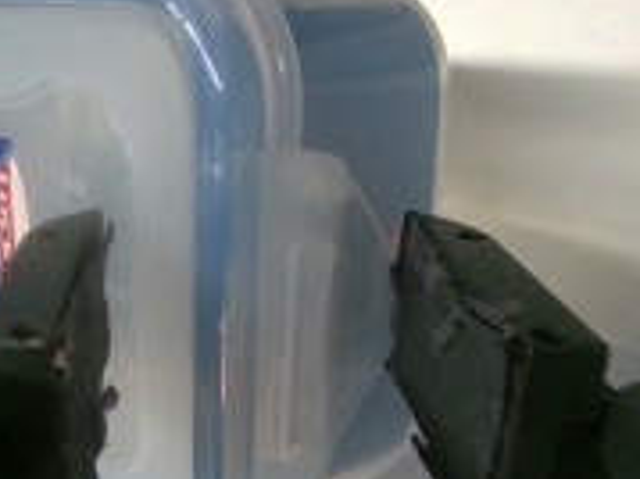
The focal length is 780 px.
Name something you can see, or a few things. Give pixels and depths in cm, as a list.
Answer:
- container (134, 173): 9.0 cm

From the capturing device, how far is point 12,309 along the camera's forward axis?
71 mm

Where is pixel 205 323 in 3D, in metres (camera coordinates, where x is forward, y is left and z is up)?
(0.085, 0.013, -0.009)

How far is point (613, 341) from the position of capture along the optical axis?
0.513ft

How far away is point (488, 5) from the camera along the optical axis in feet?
0.642

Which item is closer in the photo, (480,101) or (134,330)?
(134,330)

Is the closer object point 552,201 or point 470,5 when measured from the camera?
point 552,201

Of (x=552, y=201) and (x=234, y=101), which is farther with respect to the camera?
(x=552, y=201)

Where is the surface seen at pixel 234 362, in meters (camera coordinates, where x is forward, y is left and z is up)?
(0.085, 0.010, -0.014)

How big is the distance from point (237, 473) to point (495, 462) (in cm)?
2.9

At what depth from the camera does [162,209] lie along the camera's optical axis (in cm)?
8.7

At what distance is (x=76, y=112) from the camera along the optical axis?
9.8cm

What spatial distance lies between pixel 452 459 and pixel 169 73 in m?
0.051

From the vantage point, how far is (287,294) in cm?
8.7

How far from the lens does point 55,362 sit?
68 millimetres

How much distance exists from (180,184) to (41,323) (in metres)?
0.023

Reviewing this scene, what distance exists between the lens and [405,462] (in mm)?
170
